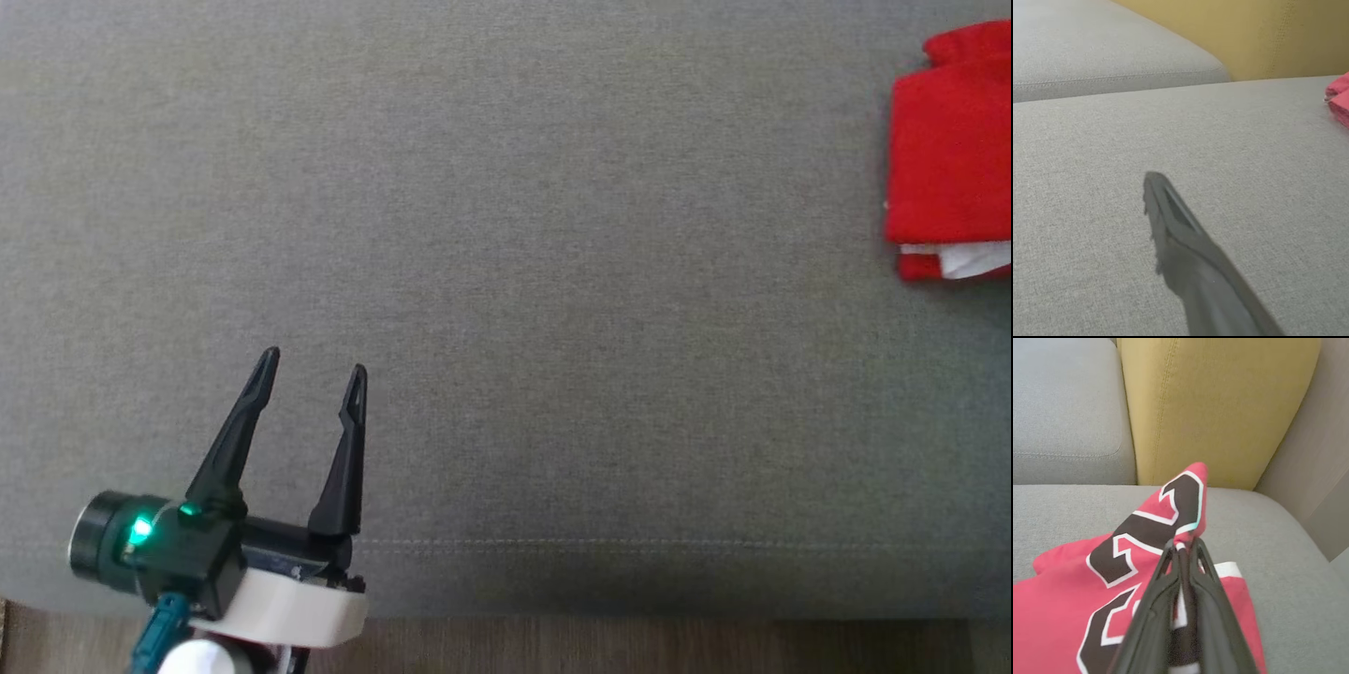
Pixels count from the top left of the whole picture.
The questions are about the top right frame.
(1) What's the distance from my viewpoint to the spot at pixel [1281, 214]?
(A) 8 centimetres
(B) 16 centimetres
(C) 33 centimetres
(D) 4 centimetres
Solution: (C) 33 centimetres
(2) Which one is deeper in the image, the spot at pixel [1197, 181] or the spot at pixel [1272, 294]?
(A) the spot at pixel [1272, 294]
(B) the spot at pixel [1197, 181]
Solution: (B) the spot at pixel [1197, 181]
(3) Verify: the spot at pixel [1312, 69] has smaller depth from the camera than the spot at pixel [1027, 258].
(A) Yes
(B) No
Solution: (B) No
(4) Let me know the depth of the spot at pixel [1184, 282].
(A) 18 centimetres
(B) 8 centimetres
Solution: (B) 8 centimetres
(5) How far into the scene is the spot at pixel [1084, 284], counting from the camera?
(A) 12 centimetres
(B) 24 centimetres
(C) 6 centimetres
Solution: (B) 24 centimetres
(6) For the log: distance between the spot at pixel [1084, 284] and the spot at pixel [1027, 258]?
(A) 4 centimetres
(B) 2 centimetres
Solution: (A) 4 centimetres
